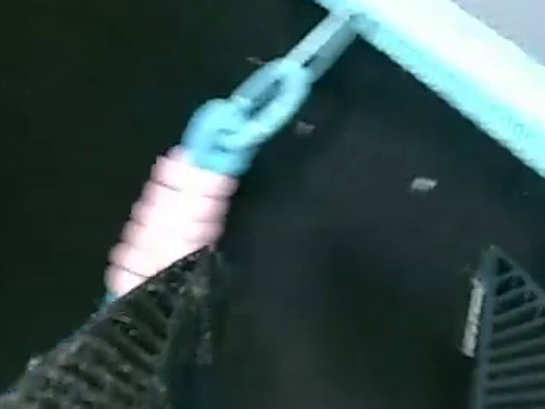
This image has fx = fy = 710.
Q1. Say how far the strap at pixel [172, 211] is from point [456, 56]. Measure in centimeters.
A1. 7

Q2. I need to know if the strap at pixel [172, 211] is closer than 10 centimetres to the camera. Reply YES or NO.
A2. NO

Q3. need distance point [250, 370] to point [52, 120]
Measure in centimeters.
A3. 7

